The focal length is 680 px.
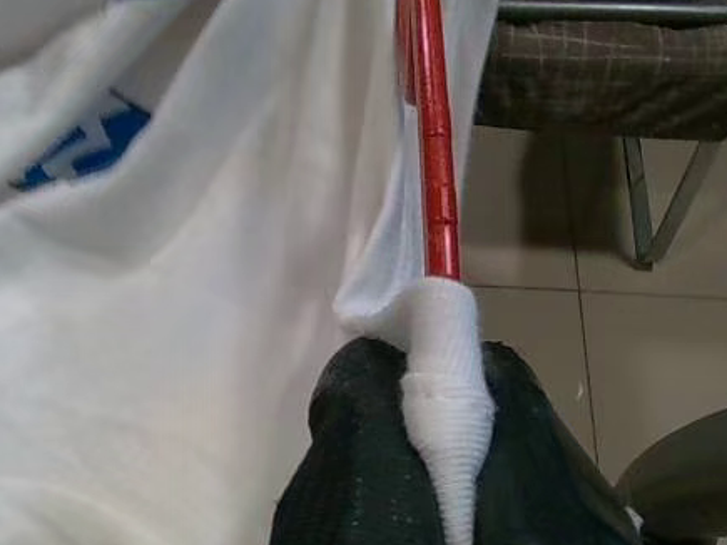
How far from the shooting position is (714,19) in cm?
87.9

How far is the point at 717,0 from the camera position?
2.948 ft

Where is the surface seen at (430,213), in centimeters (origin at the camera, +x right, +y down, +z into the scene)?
(0.9, -0.7, 8.8)

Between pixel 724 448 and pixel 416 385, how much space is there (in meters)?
0.447

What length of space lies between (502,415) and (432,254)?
0.024 meters

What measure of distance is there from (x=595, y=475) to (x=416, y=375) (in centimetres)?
2.1

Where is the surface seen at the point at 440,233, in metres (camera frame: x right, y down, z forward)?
(0.010, -0.005, 0.086)

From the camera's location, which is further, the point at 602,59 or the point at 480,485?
the point at 602,59

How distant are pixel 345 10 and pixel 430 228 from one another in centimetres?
8.8

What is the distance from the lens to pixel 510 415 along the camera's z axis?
7.0cm

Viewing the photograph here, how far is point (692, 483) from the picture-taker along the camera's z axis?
46.4 centimetres

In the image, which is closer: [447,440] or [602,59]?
[447,440]

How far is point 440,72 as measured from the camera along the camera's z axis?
10.3cm

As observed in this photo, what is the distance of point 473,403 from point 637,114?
0.952m

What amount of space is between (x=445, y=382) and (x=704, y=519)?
482 mm

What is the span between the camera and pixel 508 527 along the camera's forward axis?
5.9 centimetres

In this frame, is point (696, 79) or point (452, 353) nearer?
point (452, 353)

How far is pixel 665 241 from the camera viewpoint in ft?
3.705

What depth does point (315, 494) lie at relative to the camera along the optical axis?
0.063 m

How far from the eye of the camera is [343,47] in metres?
0.156

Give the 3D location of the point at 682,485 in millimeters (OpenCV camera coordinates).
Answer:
(231, 154, 475)
